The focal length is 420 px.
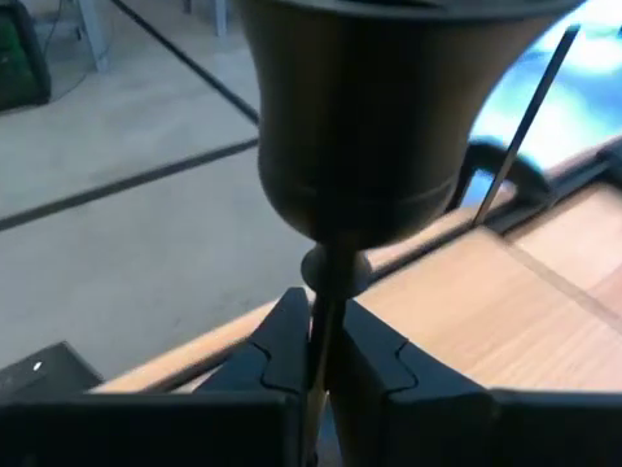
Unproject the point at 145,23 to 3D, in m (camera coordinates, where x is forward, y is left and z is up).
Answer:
(3.211, 1.305, 1.652)

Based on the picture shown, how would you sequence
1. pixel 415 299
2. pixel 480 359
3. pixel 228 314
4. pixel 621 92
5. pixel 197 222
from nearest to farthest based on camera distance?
pixel 480 359
pixel 415 299
pixel 228 314
pixel 197 222
pixel 621 92

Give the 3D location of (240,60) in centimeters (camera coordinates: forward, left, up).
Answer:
(279.6, 47.8, 116.3)

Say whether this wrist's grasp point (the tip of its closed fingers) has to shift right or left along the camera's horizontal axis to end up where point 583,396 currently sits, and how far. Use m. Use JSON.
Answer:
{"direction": "right", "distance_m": 0.022}

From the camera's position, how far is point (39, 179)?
176.4cm

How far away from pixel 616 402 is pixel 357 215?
0.042m

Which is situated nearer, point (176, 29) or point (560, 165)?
point (560, 165)

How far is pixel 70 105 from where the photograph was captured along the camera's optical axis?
7.332 ft

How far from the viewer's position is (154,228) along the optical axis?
1595 millimetres

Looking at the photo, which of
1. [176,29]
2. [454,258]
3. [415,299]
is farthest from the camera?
[176,29]

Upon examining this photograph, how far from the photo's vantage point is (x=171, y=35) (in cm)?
305.9

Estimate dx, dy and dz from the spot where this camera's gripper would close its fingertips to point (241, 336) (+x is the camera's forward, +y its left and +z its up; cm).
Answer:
(15.1, 4.5, -4.5)

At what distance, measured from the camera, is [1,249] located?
1.462 meters

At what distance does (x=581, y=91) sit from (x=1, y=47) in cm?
314.8

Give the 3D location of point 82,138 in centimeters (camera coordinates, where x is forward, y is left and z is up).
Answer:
(201.2, 114.6, 47.8)

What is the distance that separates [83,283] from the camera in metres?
1.384

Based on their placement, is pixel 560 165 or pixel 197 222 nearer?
pixel 560 165

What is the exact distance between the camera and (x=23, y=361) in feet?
1.996

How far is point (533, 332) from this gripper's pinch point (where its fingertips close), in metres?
0.187

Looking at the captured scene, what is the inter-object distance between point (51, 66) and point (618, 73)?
3.564 m

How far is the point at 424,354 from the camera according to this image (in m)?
0.071

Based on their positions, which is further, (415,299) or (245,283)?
(245,283)

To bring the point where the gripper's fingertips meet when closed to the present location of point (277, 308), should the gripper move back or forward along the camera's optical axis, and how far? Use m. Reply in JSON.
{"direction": "back", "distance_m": 0.019}

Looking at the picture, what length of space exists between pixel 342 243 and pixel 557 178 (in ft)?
1.328

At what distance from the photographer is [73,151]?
193.4cm

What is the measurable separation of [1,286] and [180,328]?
2.184 feet

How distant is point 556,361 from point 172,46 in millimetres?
3240
